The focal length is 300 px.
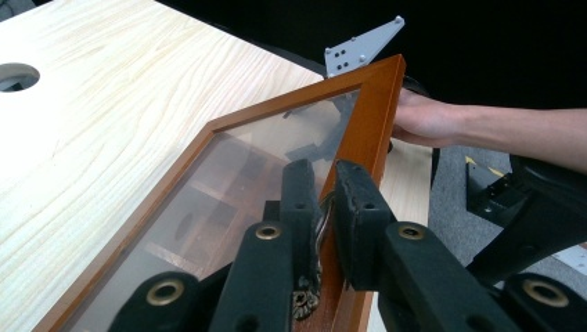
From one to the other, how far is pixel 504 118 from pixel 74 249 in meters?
0.45

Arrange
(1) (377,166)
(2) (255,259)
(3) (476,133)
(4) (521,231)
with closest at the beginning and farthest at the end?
1. (2) (255,259)
2. (1) (377,166)
3. (3) (476,133)
4. (4) (521,231)

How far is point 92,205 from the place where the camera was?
0.924ft

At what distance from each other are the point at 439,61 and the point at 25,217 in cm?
63.4

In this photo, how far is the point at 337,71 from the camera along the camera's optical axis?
310 mm

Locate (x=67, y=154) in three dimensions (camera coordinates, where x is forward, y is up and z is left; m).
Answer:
(0.304, 0.012, 0.231)

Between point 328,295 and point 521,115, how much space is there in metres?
0.36

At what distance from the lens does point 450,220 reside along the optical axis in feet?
4.50

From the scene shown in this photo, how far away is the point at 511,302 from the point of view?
0.06 metres

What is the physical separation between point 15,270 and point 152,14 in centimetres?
40.0

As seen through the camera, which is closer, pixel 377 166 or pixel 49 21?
pixel 377 166

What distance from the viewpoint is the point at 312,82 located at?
481 mm

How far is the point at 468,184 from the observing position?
5.036 feet

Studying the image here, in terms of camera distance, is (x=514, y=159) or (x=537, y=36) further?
(x=537, y=36)

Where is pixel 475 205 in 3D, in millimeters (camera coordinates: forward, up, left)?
(1443, -189, -878)

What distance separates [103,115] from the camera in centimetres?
34.2

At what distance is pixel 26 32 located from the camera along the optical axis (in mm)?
382
